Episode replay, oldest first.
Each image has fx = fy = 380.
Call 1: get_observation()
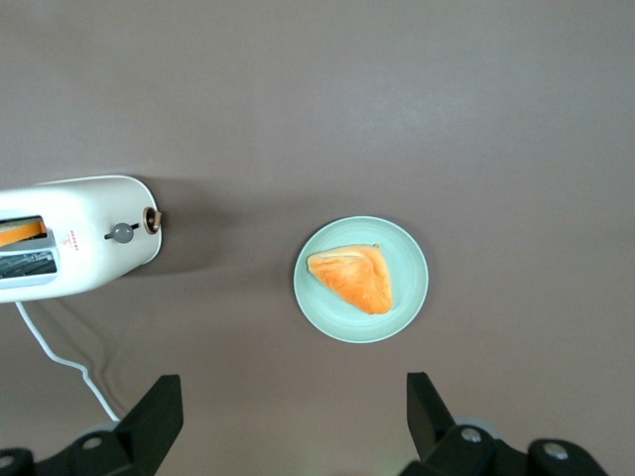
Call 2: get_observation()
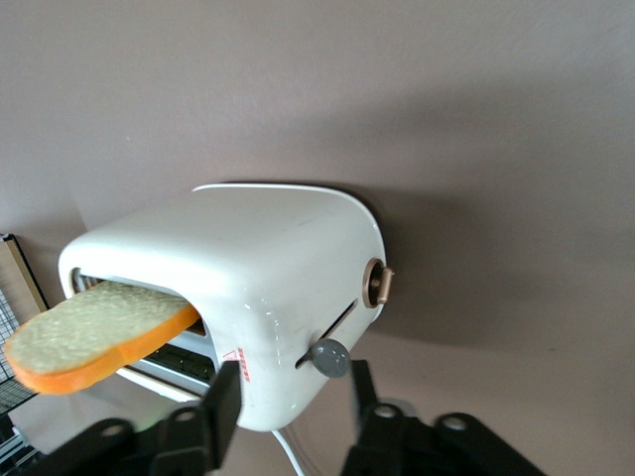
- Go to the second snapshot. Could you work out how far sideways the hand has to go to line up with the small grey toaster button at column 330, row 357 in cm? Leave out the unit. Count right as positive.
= 1.4
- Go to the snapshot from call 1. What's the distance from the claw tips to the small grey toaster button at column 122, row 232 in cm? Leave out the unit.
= 36.4
